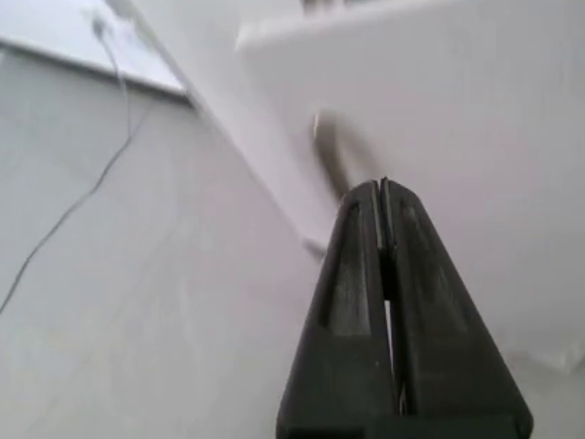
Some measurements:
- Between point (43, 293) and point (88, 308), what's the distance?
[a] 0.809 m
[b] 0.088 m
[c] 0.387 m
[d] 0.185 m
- d
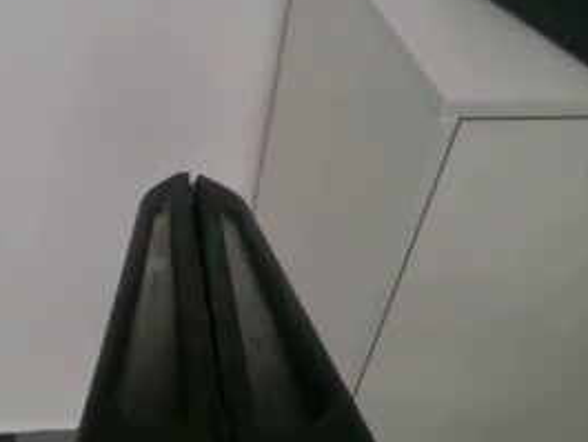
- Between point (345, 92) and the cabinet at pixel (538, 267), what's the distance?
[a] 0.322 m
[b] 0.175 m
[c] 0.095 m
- b
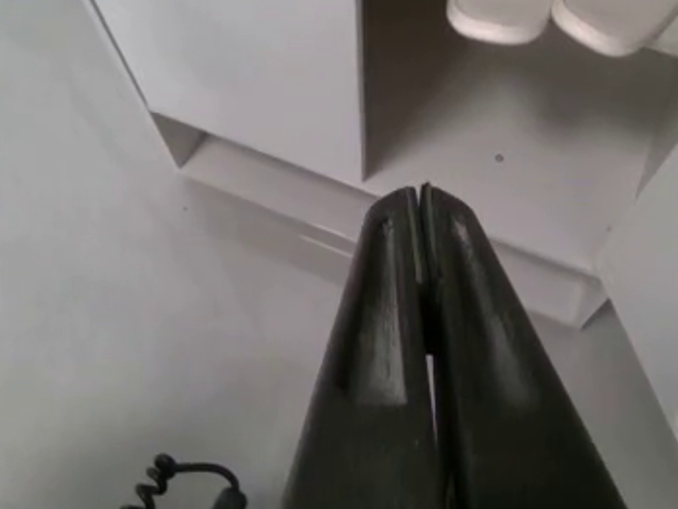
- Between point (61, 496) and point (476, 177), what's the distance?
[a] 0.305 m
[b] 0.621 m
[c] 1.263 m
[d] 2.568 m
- b
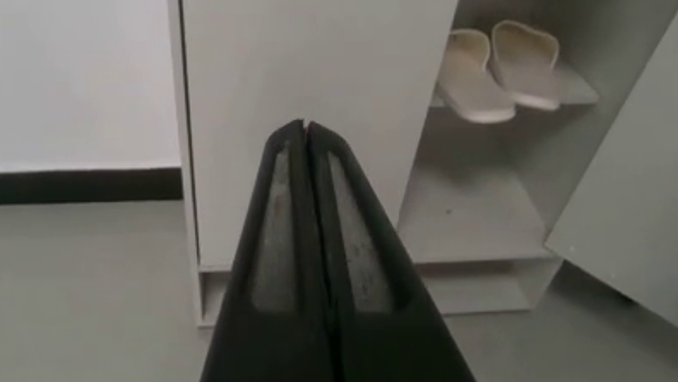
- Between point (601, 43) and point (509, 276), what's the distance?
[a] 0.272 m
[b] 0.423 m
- b
